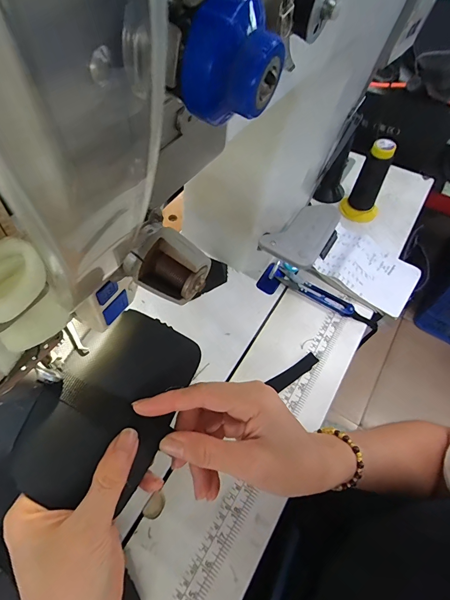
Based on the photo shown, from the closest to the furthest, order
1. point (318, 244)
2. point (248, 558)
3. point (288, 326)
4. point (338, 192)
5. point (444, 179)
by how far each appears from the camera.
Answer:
point (248, 558), point (318, 244), point (288, 326), point (338, 192), point (444, 179)

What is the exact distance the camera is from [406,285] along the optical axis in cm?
49.8

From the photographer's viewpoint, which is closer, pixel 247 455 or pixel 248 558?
pixel 247 455

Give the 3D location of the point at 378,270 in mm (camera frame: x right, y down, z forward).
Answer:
(235, -45, 511)

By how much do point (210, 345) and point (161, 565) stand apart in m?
0.227

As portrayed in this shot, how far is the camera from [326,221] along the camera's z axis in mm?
428

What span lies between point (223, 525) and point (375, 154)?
529 mm

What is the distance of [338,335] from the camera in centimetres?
45.2

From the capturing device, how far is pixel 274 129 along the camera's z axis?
286 mm

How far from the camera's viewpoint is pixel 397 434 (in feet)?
1.088

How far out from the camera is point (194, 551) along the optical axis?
322 mm

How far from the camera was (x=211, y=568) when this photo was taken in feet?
1.034

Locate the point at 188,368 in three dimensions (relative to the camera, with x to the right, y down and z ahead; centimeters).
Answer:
(-2.6, 4.8, 23.4)

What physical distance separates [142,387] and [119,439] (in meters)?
0.034

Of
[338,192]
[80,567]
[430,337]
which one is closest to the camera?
[80,567]

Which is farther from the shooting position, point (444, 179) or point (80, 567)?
point (444, 179)

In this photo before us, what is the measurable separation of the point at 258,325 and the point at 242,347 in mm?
42

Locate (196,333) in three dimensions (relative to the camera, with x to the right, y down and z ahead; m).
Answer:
(-0.037, 0.044, 0.436)

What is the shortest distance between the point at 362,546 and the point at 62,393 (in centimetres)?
28.7

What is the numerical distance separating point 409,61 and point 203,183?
1.787 feet

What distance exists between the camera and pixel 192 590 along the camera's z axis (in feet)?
1.004

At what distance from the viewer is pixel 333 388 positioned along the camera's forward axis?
408mm

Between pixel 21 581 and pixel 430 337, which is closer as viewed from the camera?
pixel 21 581
